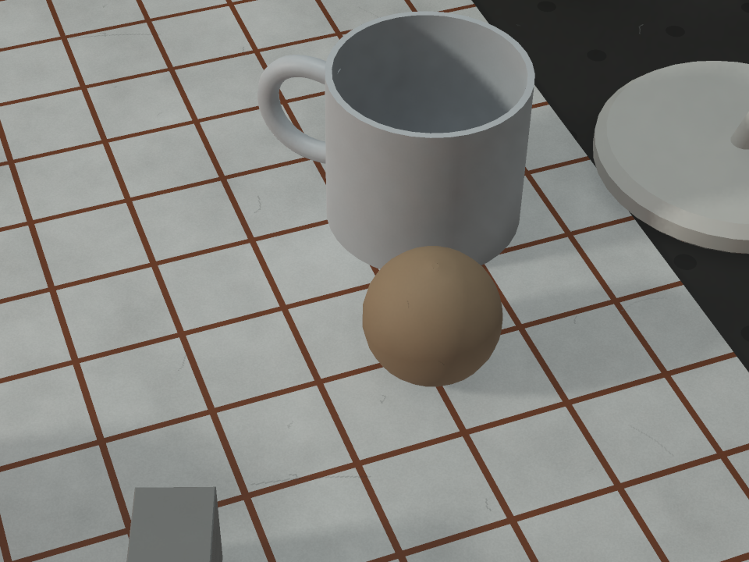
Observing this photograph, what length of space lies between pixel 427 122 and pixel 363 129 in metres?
0.100

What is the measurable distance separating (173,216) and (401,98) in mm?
119

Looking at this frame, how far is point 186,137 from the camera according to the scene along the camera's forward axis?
0.732 metres

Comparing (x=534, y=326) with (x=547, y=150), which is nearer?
(x=534, y=326)

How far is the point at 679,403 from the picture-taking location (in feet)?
2.018

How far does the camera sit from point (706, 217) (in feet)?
2.196

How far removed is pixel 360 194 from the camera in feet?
2.118

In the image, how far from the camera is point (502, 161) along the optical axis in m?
0.635

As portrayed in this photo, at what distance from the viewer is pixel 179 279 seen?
663mm

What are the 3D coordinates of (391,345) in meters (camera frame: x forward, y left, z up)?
(0.589, -0.007, -0.025)

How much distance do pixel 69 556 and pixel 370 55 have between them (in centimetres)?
26.0

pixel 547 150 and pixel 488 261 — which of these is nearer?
pixel 488 261

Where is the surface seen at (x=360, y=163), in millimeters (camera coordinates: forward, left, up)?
(634, 6, 49)

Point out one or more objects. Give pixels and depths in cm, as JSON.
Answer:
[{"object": "ball", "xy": [432, 316], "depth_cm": 58.0}]

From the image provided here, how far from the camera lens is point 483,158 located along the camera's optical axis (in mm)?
625

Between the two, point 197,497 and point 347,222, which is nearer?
point 197,497

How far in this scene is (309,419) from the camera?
23.86 inches

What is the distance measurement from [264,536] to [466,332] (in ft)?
0.360
